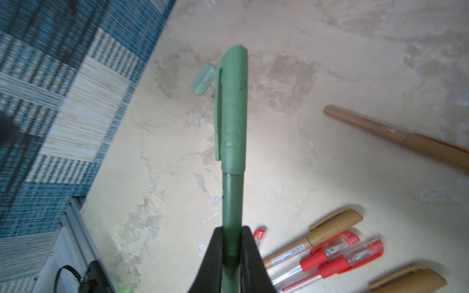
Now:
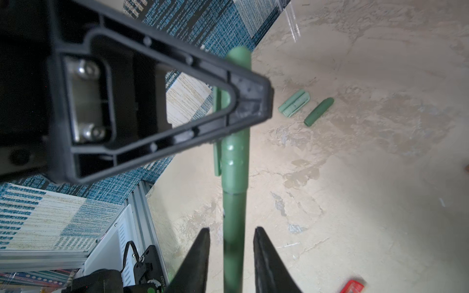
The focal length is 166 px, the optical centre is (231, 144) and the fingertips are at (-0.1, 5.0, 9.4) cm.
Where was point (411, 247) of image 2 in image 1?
[294, 188]
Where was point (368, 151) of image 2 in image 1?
[263, 113]
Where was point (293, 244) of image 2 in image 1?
[214, 215]
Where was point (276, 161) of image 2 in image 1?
[194, 141]
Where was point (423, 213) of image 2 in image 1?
[300, 157]
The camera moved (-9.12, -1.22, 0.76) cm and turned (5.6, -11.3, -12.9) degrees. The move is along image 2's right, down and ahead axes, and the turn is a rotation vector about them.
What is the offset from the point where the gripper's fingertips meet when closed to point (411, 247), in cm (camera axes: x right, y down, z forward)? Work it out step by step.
In image 1: (294, 188)
Lens distortion: small
Corrected for the turn = (294, 188) rotated by (-5.6, 11.3, 12.9) degrees = (323, 230)
Shift in x = 323 − 411 = -88 px
Pixels from centre = 323 − 231 = 92 px
Depth = (focal length × move right − pixels from centre × move ahead) / shift = (166 × (-9.12) − 92 × 0.76) / (-88) = (-1513.92 − 69.92) / (-88) = -1583.84 / (-88) = 18.0 cm
Right of the camera ≈ 19.6 cm
Down from the camera ≈ 10.6 cm
Offset = (right, down, depth) − fingertips = (19.6, 10.6, 18.0) − (-0.1, 5.0, 9.4) = (19.7, 5.6, 8.6) cm
Is that point where the fingertips would close? no
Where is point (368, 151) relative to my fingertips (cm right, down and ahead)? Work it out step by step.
In image 1: (263, 113)
Lens distortion: small
Corrected for the turn = (263, 113) rotated by (-5.6, 11.3, 12.9) degrees = (303, 140)
Shift in x = 303 − 368 = -65 px
Pixels from centre = 303 − 231 = 72 px
Depth = (focal length × move right − pixels from centre × move ahead) / shift = (166 × (-9.12) − 72 × 0.76) / (-65) = (-1513.92 − 54.72) / (-65) = -1568.64 / (-65) = 24.1 cm
Right of the camera = (x − centre x) × depth / focal length = (368 − 231) × 24.1 / 166 = 19.9 cm
Down from the camera = (y − centre y) × depth / focal length = (151 − 144) × 24.1 / 166 = 1.0 cm
Offset = (right, down, depth) − fingertips = (19.9, 1.0, 24.1) − (-0.1, 5.0, 9.4) = (20.0, -4.0, 14.7) cm
Is that point where the fingertips would close? no
